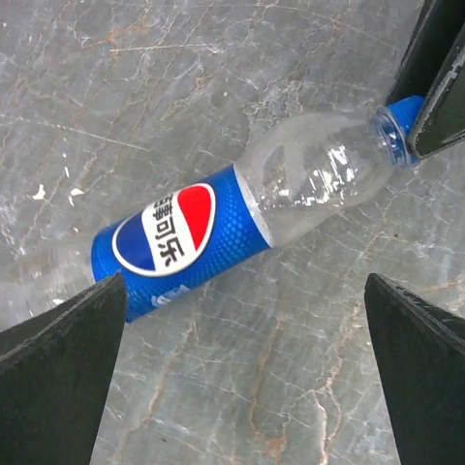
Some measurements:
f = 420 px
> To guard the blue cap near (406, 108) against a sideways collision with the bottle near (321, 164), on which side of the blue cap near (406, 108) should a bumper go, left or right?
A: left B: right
A
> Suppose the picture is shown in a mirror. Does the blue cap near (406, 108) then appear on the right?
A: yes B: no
B
